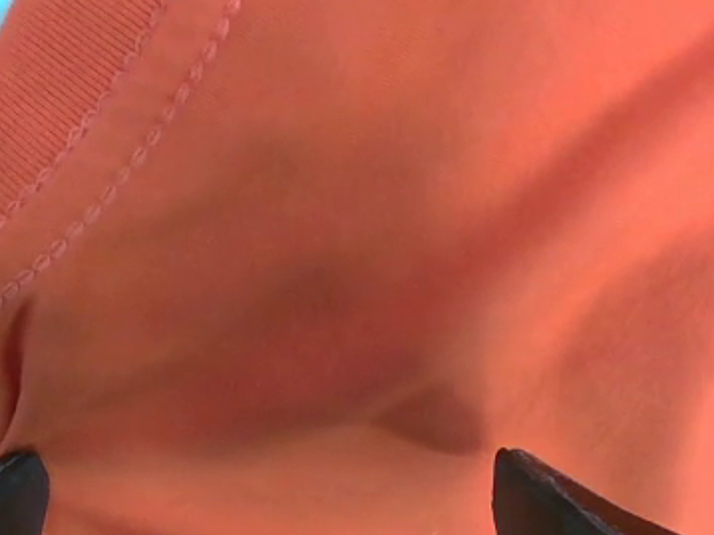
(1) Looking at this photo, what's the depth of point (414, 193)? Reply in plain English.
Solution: 13.5 centimeters, roughly.
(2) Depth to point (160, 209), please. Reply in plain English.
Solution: About 12.5 centimeters.
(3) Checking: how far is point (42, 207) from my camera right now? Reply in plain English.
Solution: I'd say 11.8 centimeters.
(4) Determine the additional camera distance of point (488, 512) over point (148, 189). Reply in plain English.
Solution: Roughly 4.2 centimeters farther from the camera.
